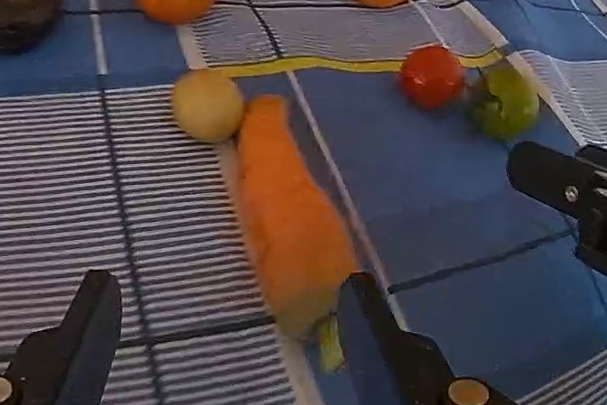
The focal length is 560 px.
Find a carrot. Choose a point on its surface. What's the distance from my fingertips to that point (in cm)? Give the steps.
Where the fingertips would meet: at (224, 281), depth ≈ 13.1 cm
Carrot: at (299, 243), depth ≈ 15.5 cm
Forward = object depth - fingertip depth = 15.5 - 13.1 = 2.4 cm
Right of the fingertips ≈ 2.1 cm
Down from the fingertips ≈ -0.4 cm
Straight-line distance = √(forward² + right² + down²) = √(2.4² + 2.1² + (-0.4)²) = 3.2 cm
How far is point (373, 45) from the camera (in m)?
0.262
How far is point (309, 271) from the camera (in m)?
0.149
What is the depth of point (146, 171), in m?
0.192
